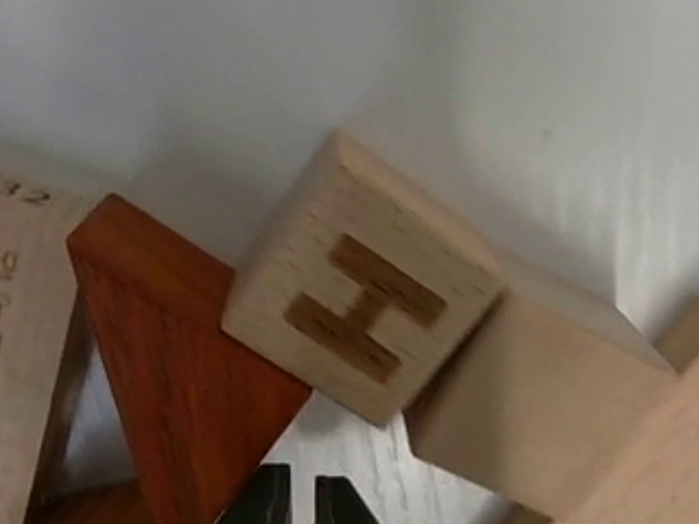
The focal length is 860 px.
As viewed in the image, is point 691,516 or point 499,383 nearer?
point 499,383

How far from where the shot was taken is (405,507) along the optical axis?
16.2cm

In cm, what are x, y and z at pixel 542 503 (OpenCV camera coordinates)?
(3.0, 3.7, 12.9)

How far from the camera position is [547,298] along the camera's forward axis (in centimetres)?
12.8

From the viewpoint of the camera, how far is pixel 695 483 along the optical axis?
0.14 metres

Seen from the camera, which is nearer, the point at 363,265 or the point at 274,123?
the point at 363,265

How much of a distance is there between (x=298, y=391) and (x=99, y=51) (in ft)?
0.20

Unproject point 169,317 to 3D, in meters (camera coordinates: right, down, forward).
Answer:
(-0.025, 0.008, 0.119)

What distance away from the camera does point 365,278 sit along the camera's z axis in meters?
0.12

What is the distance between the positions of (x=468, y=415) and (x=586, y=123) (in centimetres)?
5.1

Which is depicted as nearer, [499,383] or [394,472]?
[499,383]

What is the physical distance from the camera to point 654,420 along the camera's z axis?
0.14m

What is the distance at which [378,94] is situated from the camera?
13.9 cm

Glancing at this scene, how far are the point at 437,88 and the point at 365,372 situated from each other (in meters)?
0.05

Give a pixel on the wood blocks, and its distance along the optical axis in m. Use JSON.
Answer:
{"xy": [361, 308], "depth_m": 0.119}

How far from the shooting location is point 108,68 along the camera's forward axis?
0.445ft

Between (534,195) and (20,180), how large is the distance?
3.26 inches

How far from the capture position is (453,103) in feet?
0.46
